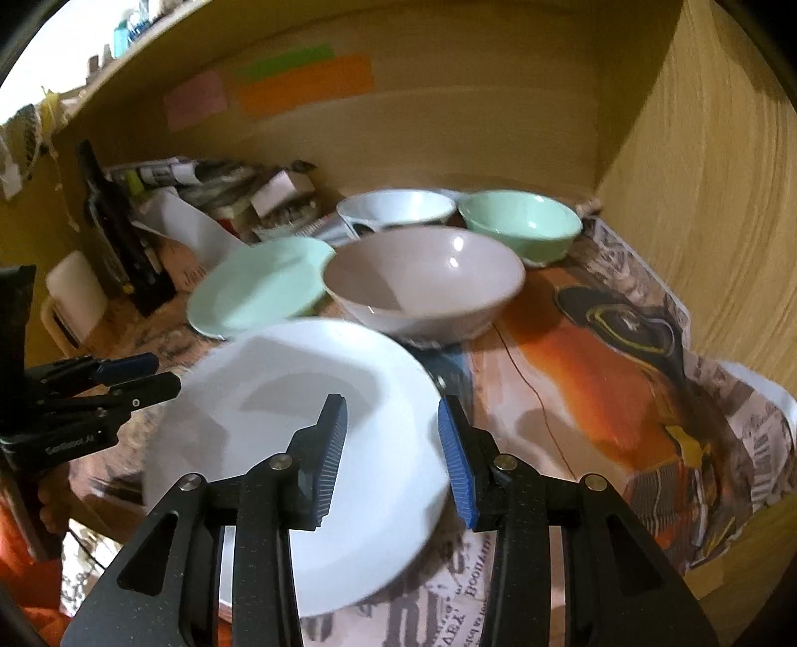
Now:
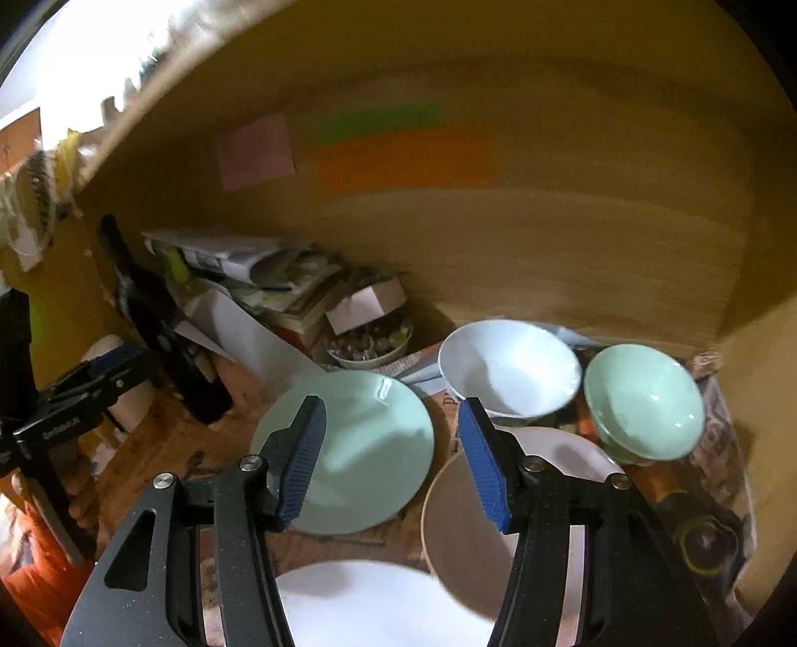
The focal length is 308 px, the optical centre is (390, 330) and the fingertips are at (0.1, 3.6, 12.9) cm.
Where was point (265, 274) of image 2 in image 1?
[205, 177]
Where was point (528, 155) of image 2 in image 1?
[397, 66]
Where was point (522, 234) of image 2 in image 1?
[395, 121]
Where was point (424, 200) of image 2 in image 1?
[321, 109]
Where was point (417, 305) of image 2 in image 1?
[324, 193]
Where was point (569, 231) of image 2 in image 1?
[431, 113]
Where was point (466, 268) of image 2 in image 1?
[356, 155]
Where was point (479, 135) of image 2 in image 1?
[360, 59]
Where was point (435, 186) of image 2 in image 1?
[329, 98]
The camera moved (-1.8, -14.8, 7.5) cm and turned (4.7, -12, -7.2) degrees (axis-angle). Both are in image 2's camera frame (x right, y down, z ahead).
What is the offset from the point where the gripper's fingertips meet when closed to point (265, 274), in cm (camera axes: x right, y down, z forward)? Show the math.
In image 1: (205, 177)
Lens distortion: too large to triangulate
Depth by eye ≈ 30.9 cm
Right of the camera ≈ -13.5 cm
Down from the camera ≈ -6.0 cm
Offset = (right, down, depth) - fingertips = (-13.5, -6.0, 30.9) - (0.1, 3.6, 12.9) = (-13.6, -9.6, 18.0) cm
Would closing now pinch that exact spot? no
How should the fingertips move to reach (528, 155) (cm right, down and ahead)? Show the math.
In image 1: (397, 66)
Lens distortion: too large to triangulate
Depth by eye ≈ 22.6 cm
Right of the camera ≈ 12.5 cm
Down from the camera ≈ -15.9 cm
Offset = (right, down, depth) - fingertips = (12.5, -15.9, 22.6) - (0.1, 3.6, 12.9) = (12.4, -19.5, 9.7) cm
Would closing now pinch that exact spot? no
